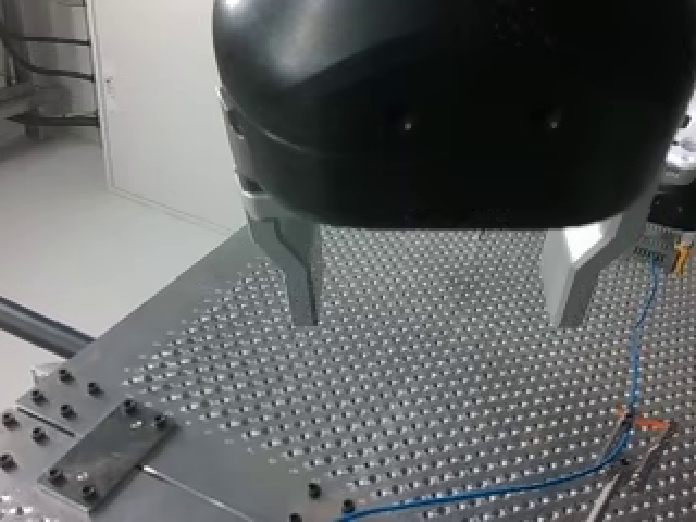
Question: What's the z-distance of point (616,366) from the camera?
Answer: 68.3 centimeters

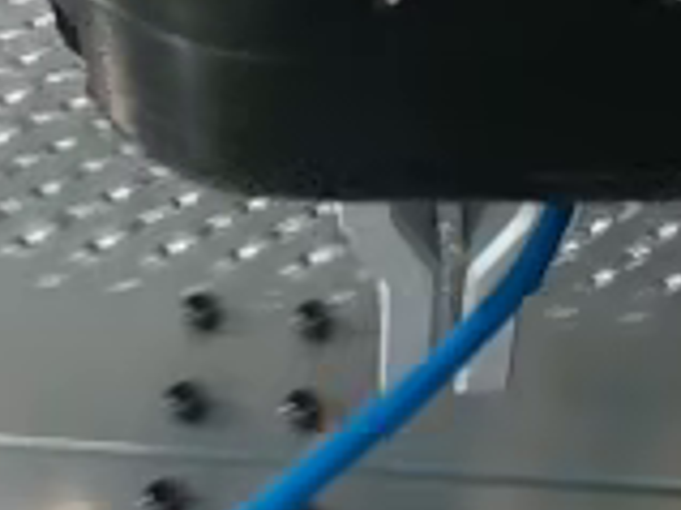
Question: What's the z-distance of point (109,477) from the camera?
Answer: 30.9 centimeters

